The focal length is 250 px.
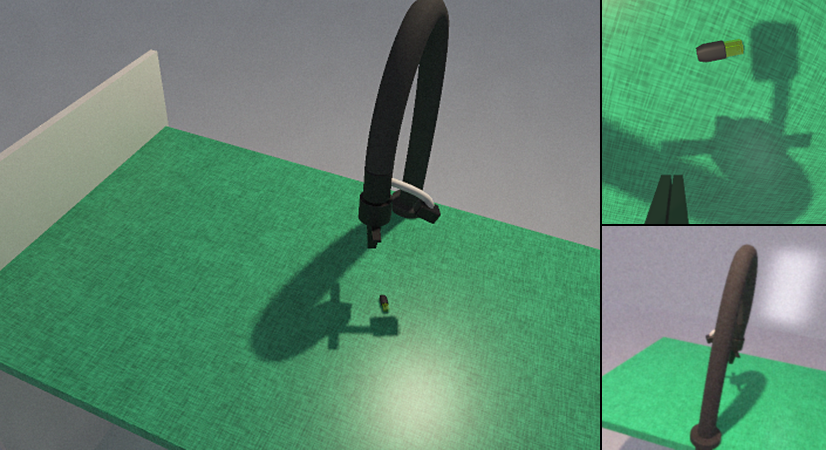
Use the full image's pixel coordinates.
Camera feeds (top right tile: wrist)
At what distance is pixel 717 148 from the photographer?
0.821ft

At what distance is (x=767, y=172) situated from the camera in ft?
0.916

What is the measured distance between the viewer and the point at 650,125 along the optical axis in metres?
0.225

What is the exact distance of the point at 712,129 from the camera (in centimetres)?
23.9

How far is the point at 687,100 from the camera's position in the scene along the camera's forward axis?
0.722 feet

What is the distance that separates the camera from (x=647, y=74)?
0.203 meters

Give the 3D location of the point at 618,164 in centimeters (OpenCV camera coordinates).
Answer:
(-9.7, 5.5, 23.9)

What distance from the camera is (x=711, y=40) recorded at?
20.0 cm

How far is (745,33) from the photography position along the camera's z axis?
20.2 centimetres
